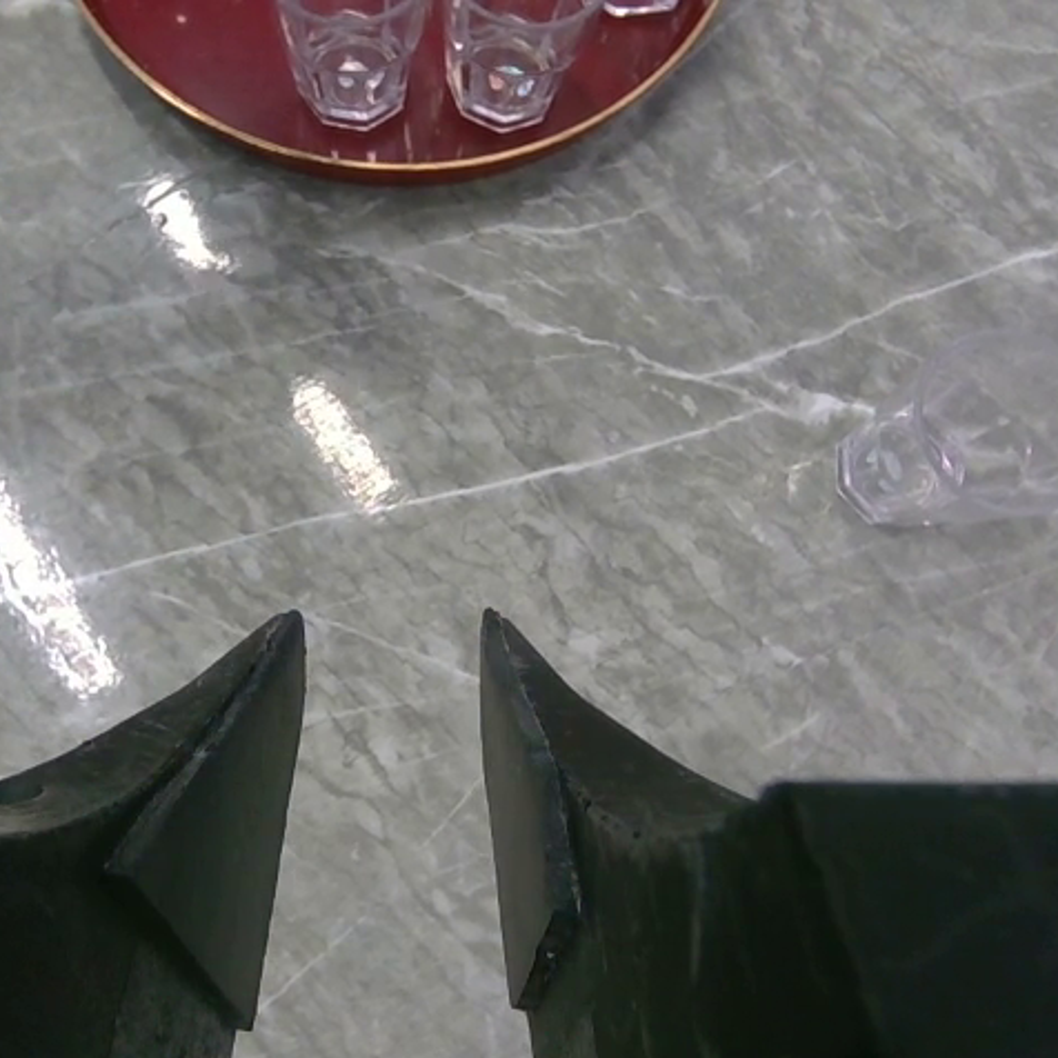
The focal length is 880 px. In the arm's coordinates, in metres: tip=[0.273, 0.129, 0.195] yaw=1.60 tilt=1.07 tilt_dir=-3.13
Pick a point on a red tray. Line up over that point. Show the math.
Red tray: pixel (212, 56)
Spot straight below the gripper: (391, 674)
Error right in the image ≈ -0.078 m
Error up in the image ≈ 0.259 m
Image right, in the arm's axes = (cos(yaw), sin(yaw)) = (cos(1.60), sin(1.60)) = (-0.029, 1.000)
Image up, in the arm's axes = (-sin(yaw), cos(yaw)) = (-1.000, -0.029)
Move = error right × image right + error up × image up = -0.078 × (-0.029, 1.000) + 0.259 × (-1.000, -0.029) = (-0.257, -0.086) m
Target = tip + move = (0.273, 0.129) + (-0.257, -0.086) = (0.016, 0.043) m
Distance to move = √((-0.257)² + (-0.086)²) = 0.271 m
Lined up to begin with (within 0.02 m)? 0.271 ≥ 0.02, so no
